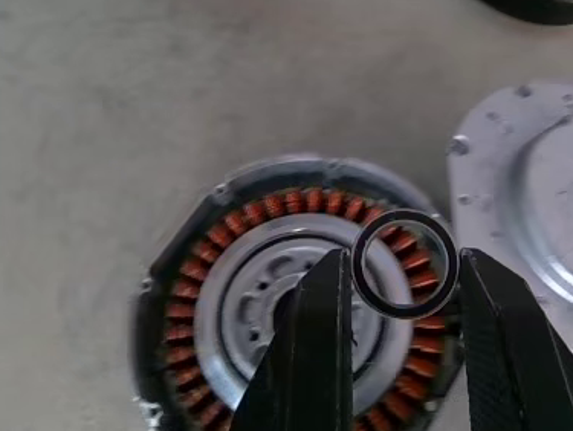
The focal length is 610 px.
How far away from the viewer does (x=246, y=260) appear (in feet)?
0.570

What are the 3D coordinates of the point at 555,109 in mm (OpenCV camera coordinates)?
(84, -33, 180)

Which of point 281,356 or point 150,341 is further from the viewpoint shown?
point 150,341

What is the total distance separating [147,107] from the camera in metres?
0.222

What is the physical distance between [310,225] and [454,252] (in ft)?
0.222

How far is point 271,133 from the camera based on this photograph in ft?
0.689

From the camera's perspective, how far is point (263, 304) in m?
0.169

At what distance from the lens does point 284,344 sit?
0.254 feet

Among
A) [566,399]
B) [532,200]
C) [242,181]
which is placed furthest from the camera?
[242,181]

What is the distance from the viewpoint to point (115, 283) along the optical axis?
0.647ft

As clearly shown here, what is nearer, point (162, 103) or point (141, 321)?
point (141, 321)

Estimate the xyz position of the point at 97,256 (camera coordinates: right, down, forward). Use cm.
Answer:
(-6.1, 1.3, 20.2)

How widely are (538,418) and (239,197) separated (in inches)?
5.19

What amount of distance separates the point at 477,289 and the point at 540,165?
0.087 meters

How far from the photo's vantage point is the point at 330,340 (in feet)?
0.251

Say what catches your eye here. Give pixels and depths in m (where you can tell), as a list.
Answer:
- small black ring [404,219]
- housing [217,275]: 0.172 m

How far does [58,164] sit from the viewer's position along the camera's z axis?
0.218 metres

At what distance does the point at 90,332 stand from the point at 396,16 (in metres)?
0.153
